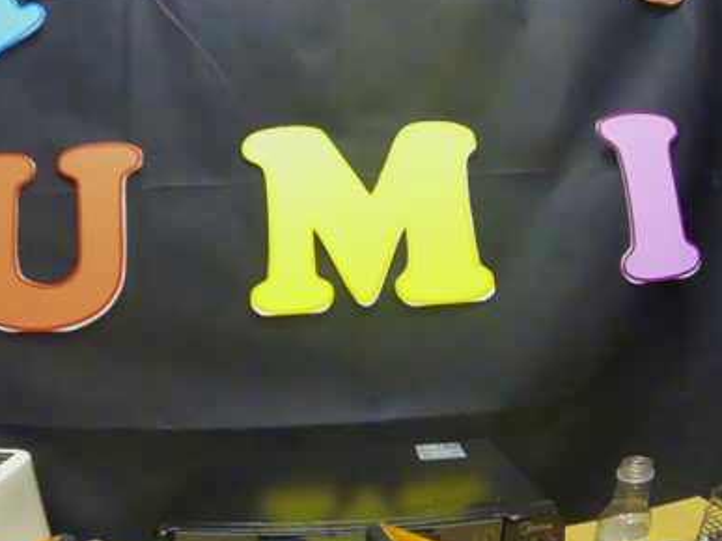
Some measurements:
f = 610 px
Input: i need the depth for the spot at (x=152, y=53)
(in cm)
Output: 76.8
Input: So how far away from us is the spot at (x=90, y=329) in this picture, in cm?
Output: 73.1
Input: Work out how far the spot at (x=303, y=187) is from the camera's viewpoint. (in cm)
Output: 78.9
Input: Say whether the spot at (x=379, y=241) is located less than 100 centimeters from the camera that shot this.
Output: yes
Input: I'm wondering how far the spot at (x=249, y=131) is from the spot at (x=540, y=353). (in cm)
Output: 52.6
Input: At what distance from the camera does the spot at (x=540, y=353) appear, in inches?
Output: 31.4
